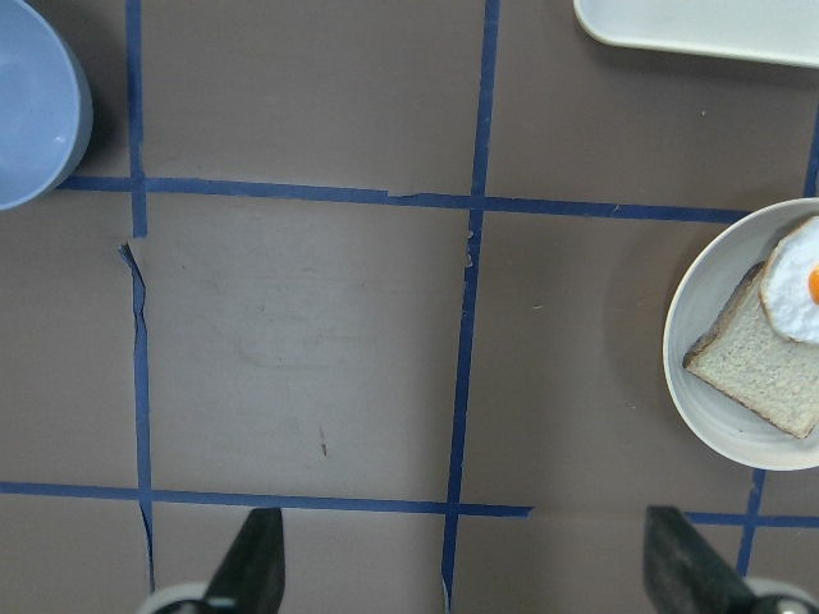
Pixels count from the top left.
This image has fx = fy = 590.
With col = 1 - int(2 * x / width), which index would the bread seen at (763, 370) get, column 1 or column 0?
Column 0.

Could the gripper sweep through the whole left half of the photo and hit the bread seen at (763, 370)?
No.

